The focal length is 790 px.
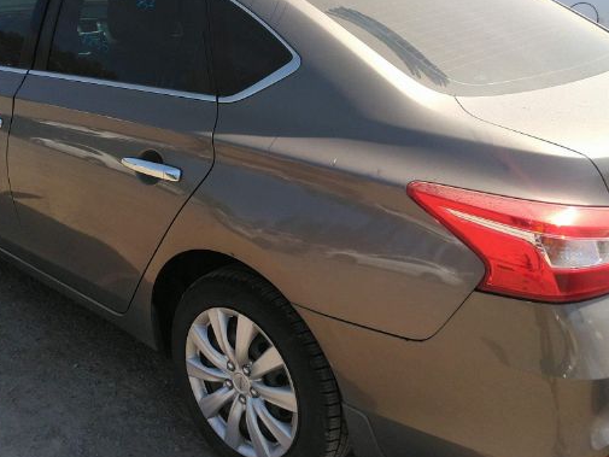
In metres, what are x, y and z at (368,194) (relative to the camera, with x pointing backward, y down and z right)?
(-2.02, -0.09, 0.16)

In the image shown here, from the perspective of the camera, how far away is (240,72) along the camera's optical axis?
7.89ft

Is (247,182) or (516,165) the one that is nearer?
(516,165)

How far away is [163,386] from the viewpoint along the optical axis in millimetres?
3148

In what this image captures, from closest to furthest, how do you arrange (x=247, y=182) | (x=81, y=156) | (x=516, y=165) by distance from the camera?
(x=516, y=165) → (x=247, y=182) → (x=81, y=156)

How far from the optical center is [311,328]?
220 cm

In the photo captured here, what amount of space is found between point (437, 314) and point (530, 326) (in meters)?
0.22

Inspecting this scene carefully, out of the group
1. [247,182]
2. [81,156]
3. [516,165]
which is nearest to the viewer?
[516,165]

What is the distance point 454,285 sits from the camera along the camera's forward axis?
190 centimetres

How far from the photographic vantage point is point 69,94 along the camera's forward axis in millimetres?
2877

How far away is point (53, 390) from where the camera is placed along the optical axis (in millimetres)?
3089

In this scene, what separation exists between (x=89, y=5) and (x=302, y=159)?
1316 mm

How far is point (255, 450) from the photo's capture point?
2.54 m

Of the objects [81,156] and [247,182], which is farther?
[81,156]

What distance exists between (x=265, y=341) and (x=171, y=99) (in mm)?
836

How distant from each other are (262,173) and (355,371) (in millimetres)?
607

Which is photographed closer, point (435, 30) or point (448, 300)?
point (448, 300)

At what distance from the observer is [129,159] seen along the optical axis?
261 cm

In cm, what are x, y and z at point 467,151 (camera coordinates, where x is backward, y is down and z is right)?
(-194, -19, 40)

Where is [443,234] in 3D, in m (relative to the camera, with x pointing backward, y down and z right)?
(-1.91, 0.01, 0.33)

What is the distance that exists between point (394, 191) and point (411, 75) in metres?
0.41

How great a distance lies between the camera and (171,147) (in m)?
2.48

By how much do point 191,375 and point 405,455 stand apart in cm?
82
